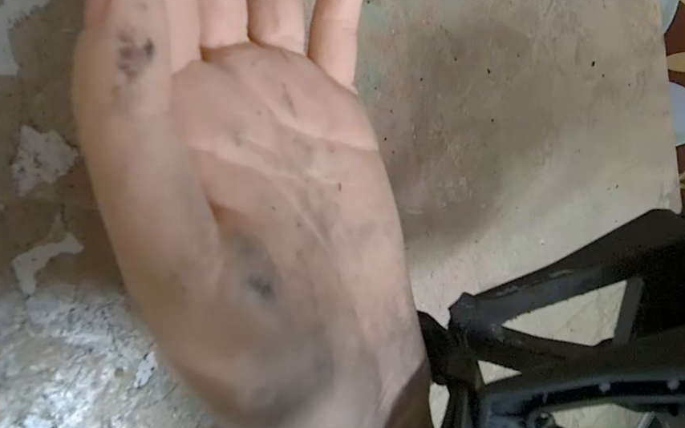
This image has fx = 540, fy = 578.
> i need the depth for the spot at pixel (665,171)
490 mm
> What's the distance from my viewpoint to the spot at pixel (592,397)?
137 mm
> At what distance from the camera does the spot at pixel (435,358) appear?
162 mm
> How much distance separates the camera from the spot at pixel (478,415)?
146 mm
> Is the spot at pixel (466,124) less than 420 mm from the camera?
yes
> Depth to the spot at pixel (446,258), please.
251 mm
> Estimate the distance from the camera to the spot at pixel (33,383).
135 mm
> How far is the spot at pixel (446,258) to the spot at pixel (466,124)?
62 mm
